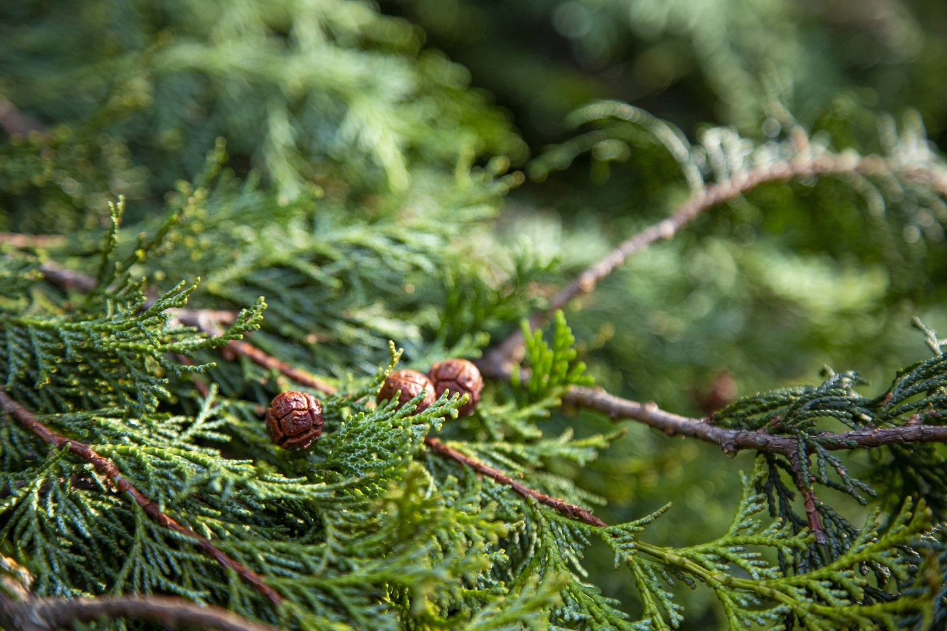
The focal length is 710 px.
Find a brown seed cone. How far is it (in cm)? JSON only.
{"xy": [294, 419], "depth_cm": 11.6}
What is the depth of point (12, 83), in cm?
19.2
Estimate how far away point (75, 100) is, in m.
0.19
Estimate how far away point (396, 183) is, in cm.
19.1
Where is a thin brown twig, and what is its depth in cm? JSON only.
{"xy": [202, 325], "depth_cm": 13.4}
